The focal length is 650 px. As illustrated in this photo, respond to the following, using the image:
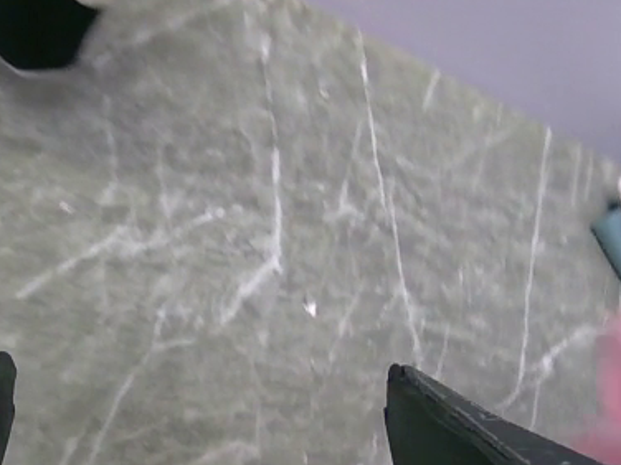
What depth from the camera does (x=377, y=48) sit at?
2.019ft

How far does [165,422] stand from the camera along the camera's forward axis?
356 millimetres

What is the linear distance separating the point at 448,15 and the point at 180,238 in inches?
13.16

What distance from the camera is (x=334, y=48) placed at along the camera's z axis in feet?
1.91

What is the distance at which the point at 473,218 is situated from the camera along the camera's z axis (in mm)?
588

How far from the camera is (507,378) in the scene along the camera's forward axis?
527 mm

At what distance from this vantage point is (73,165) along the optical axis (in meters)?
0.39

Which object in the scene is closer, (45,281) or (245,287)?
(45,281)

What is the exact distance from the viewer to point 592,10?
59.7cm

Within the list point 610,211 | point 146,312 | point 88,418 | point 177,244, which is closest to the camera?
point 88,418

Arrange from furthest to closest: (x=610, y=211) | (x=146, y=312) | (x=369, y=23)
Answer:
(x=610, y=211) > (x=369, y=23) > (x=146, y=312)

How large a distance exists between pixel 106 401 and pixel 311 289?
0.555ft

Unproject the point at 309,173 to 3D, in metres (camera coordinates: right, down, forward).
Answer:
(-0.002, -0.043, 0.503)

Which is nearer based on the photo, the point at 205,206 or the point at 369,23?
the point at 205,206

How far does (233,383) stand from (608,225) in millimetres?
452

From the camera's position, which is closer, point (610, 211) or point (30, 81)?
point (30, 81)

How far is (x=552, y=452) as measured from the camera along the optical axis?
95mm

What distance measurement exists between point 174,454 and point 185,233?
143 mm

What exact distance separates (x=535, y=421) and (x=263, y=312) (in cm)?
25.0

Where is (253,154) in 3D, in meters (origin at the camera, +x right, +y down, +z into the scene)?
(-0.043, -0.056, 0.480)

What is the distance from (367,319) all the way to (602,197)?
1.215 ft

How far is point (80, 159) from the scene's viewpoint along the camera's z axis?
1.309 feet

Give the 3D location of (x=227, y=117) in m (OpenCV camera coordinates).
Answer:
(-0.062, -0.083, 0.481)
